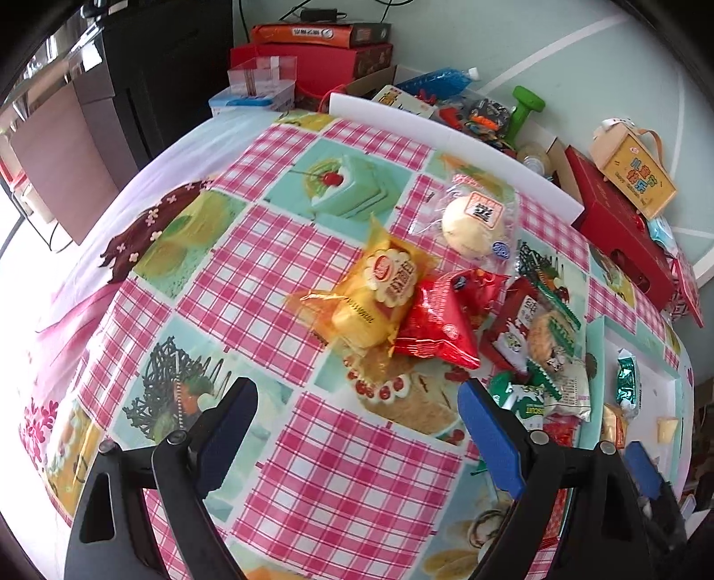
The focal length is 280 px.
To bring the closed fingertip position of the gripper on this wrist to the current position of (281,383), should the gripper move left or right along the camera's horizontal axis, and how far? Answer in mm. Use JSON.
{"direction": "left", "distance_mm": 50}

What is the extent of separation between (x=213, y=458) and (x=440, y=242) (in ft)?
0.794

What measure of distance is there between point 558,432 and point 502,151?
46.2cm

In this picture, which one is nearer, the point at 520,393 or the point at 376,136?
the point at 520,393

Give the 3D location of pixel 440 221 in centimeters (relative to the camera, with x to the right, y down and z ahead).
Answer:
(7.8, -7.9, 23.7)

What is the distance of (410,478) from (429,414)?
0.158ft

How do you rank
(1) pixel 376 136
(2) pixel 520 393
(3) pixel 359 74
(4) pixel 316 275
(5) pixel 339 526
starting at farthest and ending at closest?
(3) pixel 359 74, (1) pixel 376 136, (4) pixel 316 275, (2) pixel 520 393, (5) pixel 339 526

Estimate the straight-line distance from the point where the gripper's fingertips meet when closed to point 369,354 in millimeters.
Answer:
63

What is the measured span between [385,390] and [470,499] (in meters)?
0.110

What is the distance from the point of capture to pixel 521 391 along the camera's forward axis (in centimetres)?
16.6

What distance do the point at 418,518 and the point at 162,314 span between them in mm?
249

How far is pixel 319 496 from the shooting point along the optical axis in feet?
0.480

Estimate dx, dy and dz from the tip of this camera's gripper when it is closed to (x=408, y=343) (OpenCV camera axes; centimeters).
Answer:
(3.5, -1.1, 4.8)

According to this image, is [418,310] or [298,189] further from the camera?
[298,189]

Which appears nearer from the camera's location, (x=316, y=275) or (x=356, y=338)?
(x=356, y=338)

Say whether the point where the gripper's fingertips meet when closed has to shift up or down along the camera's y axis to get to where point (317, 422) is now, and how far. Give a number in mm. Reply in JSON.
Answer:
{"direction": "down", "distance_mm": 42}

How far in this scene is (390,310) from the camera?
0.519 ft

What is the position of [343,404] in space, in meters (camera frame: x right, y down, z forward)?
(-0.008, 0.066, 0.175)

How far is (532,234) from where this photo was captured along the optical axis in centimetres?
26.3

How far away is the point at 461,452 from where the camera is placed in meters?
0.168

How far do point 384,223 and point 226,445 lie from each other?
221 mm

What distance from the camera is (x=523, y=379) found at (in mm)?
181

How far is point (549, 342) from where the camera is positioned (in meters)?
0.166

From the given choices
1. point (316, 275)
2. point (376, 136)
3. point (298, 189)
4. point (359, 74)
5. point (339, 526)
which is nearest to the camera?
point (339, 526)

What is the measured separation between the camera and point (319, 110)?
350 mm

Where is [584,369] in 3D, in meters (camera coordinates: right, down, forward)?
(0.218, 0.060, 0.188)

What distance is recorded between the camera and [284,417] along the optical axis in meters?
0.167
